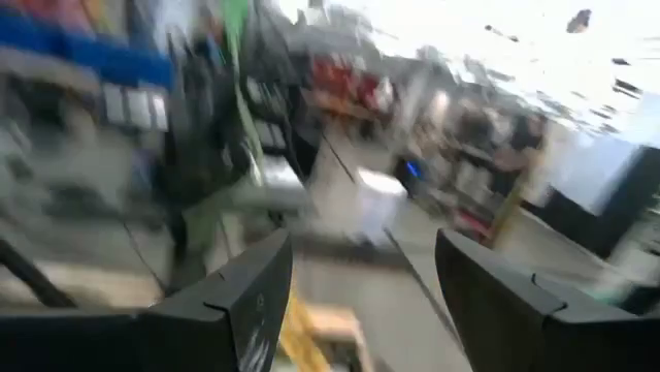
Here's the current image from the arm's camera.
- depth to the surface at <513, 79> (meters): 4.13
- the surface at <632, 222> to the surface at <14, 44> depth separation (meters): 1.73
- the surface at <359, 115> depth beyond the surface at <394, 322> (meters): 2.44
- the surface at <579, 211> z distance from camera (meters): 3.75
